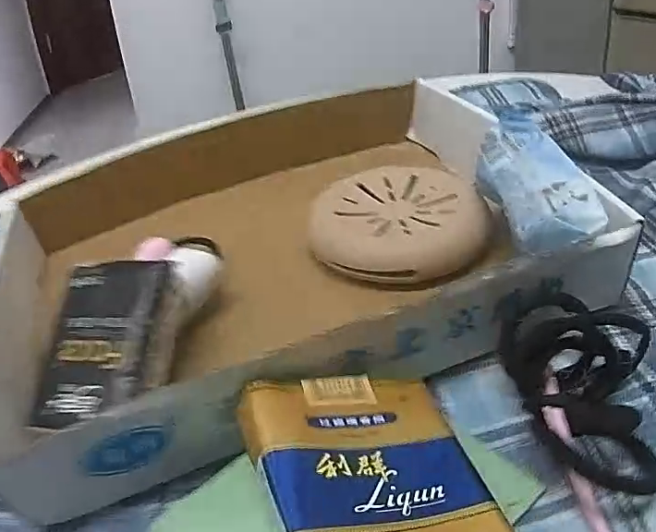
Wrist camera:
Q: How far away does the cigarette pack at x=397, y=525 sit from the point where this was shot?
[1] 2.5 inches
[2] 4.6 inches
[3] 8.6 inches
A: 2
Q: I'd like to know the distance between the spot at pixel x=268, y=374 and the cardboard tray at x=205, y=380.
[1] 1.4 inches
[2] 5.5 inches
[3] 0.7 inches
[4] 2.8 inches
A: 3
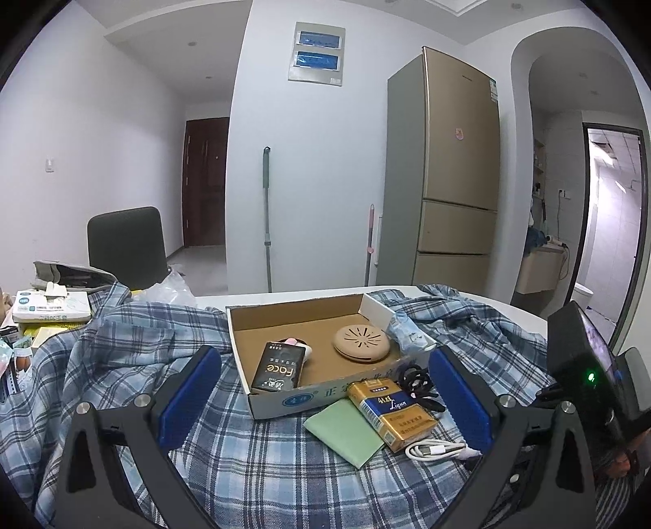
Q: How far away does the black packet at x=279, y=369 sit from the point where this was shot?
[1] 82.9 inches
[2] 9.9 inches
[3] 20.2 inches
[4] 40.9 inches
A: 2
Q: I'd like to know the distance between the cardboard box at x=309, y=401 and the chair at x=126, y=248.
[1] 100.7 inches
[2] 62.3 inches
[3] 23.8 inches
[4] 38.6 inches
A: 4
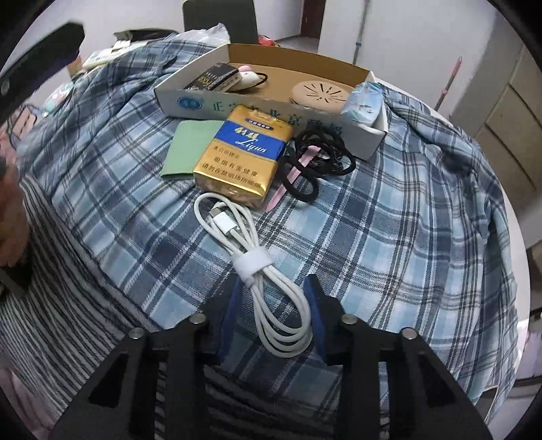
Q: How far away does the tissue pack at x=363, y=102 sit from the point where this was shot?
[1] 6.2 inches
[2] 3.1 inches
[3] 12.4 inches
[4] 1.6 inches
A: 1
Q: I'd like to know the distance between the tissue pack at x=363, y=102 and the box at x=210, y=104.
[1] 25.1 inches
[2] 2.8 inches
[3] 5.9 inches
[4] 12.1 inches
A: 3
